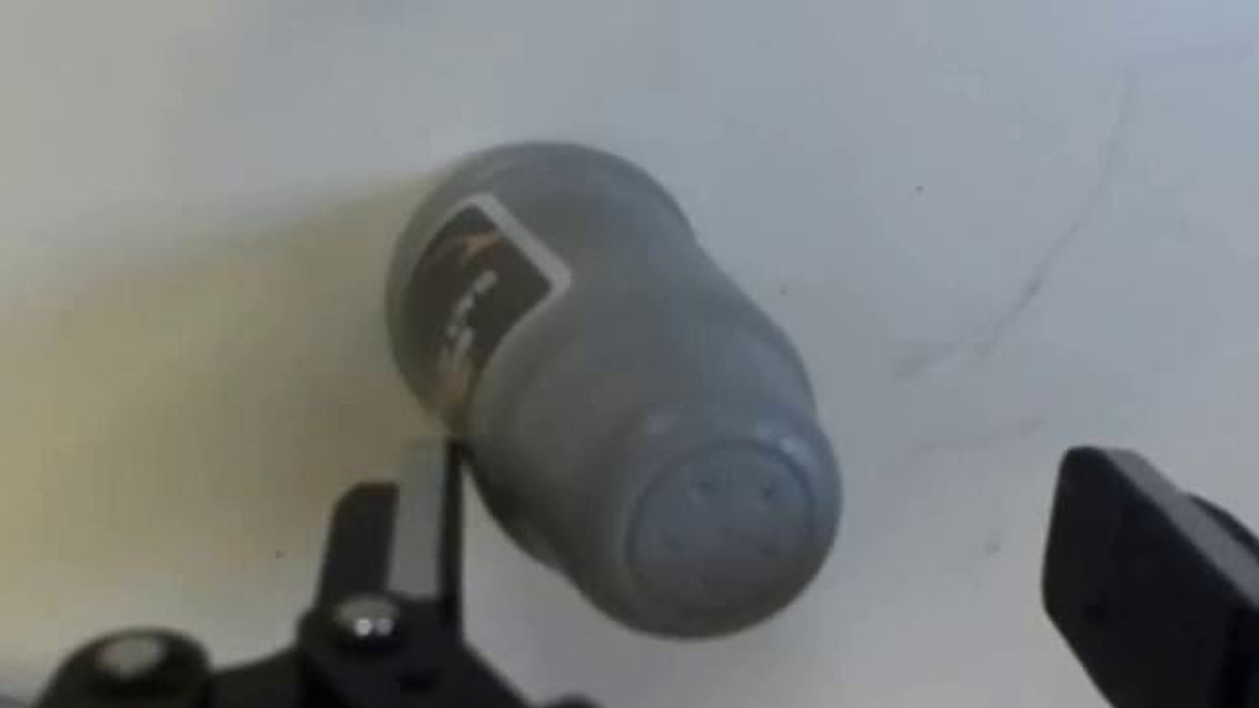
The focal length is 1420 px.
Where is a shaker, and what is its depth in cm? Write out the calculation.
Location: (592, 336)
Edge pixels: (485, 502), (738, 287)
Apparent span = √((738 − 485)² + (502 − 287)²) = 332 px
Real span ≈ 3.4 cm
Depth = focal length × real span / apparent span = 1420 × 3.4 / 332 = 14.5 cm
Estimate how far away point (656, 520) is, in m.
0.129
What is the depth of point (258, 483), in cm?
20.7
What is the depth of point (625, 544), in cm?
13.0
